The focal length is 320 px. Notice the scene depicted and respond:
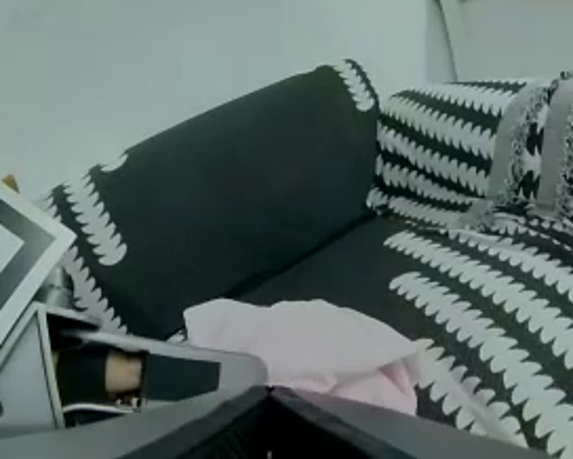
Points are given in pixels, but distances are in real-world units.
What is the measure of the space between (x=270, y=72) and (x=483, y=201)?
43.8cm

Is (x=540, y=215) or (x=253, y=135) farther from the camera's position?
(x=253, y=135)

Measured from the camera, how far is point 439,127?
471 mm

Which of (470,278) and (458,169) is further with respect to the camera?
(458,169)

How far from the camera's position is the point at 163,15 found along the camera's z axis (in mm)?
460

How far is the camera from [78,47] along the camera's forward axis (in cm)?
41.4

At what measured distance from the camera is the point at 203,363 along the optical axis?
0.153 metres

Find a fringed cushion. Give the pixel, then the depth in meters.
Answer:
[567,152], 0.312 meters

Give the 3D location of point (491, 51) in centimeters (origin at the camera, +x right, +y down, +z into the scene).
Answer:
(51.9, -44.9, 66.6)

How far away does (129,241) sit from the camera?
1.439 feet

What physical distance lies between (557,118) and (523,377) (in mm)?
305

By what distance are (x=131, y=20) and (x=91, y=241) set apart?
365mm

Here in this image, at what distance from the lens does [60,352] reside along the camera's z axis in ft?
0.404

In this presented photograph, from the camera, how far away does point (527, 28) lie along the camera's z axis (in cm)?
56.5

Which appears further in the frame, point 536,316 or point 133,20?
point 133,20

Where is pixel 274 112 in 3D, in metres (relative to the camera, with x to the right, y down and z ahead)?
(-0.020, -0.201, 0.529)

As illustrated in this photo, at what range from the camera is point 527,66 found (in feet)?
2.010

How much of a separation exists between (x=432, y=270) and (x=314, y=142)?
0.294m
